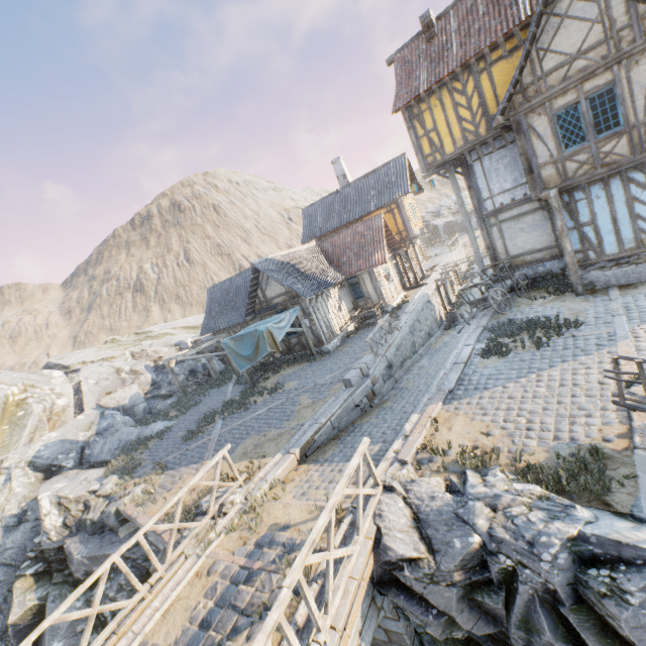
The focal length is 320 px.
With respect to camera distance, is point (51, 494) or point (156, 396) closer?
point (51, 494)

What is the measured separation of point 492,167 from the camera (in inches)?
570

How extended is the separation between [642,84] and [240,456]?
55.0 ft

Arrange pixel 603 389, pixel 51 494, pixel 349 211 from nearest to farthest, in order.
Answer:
pixel 603 389 → pixel 51 494 → pixel 349 211

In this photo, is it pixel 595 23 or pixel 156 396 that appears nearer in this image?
pixel 595 23

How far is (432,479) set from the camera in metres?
6.49

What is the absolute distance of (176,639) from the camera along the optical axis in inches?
214

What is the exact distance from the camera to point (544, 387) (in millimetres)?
7969

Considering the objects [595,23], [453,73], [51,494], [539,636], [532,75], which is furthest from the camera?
[453,73]

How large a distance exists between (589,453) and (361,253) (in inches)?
694

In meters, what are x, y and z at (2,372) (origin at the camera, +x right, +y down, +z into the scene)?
(-19.78, 3.08, 19.94)

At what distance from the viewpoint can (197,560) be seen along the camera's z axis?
6945 mm

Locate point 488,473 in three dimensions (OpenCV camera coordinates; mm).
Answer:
(3034, 2774, 5938)

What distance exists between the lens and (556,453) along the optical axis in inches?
231

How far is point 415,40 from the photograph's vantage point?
608 inches

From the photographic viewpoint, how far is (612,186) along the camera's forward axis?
1083cm

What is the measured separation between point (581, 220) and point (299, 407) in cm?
1257

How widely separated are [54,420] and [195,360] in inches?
367

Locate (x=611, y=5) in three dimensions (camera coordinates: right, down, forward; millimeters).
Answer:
(8253, -9091, 9250)

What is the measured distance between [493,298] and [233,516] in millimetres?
12459

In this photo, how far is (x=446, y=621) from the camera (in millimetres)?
5105

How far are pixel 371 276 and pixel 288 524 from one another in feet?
55.2
